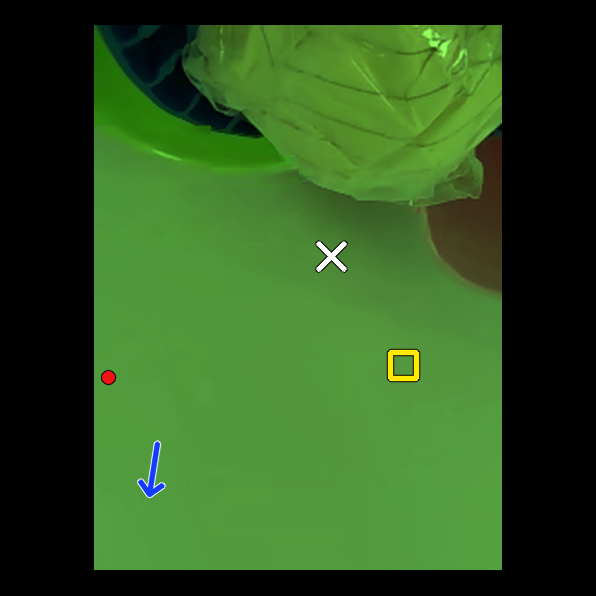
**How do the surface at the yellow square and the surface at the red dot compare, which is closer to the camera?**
the surface at the red dot

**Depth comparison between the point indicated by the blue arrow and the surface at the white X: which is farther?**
the surface at the white X

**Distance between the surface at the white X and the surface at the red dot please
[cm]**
approximately 19.3 centimeters

